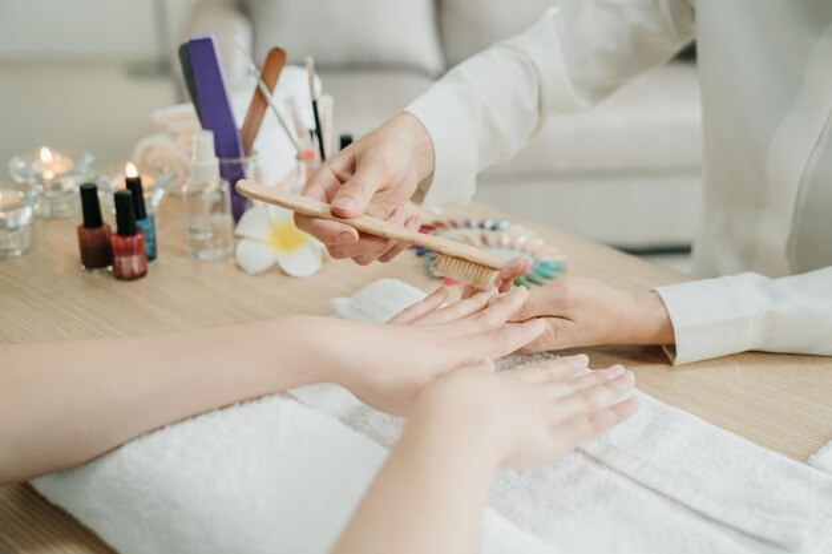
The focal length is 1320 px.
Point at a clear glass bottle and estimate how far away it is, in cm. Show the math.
Pixel: (208, 205)
Edges: (202, 130), (211, 261)
Span in the image = √((211 - 202)² + (261 - 130)²) = 131 px
Physical span ≈ 11.3 cm
Distance from the camera = focal length · physical span / span in the image = 1320 · 11.3 / 131 = 113.9 cm
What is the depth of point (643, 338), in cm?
98.2
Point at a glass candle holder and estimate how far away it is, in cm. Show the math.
Pixel: (53, 178)
Edges: (9, 166), (91, 178)
Span in the image = √((91 - 9)² + (178 - 166)²) = 83 px
Physical span ≈ 7.6 cm
Distance from the camera = focal length · physical span / span in the image = 1320 · 7.6 / 83 = 120.9 cm
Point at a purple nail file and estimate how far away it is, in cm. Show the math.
Pixel: (218, 113)
Edges: (200, 36), (242, 214)
Span in the image = √((242 - 200)² + (214 - 36)²) = 183 px
Physical span ≈ 15.8 cm
Distance from the camera = focal length · physical span / span in the image = 1320 · 15.8 / 183 = 114.0 cm
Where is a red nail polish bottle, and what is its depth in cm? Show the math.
Pixel: (128, 241)
Edges: (122, 190), (132, 278)
Span in the image = √((132 - 122)² + (278 - 190)²) = 89 px
Physical span ≈ 7.3 cm
Distance from the camera = focal length · physical span / span in the image = 1320 · 7.3 / 89 = 108.3 cm
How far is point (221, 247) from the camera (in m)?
1.15
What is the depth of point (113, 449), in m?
0.84
